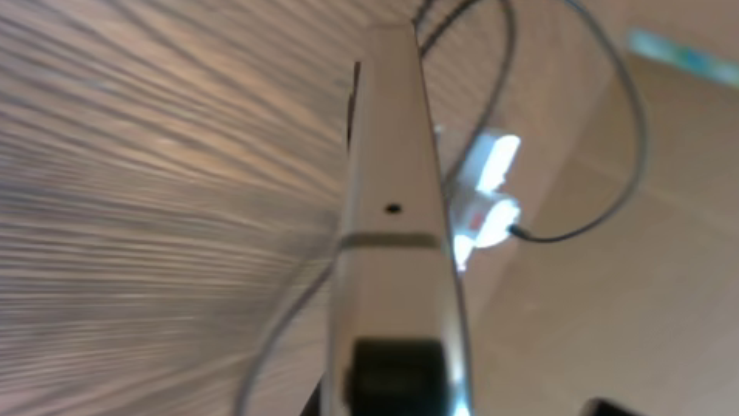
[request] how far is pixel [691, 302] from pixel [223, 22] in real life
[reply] 84.2 cm
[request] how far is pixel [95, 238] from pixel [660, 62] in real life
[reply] 92.1 cm
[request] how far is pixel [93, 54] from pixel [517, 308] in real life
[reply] 84.7 cm
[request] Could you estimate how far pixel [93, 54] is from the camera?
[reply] 16.9 cm
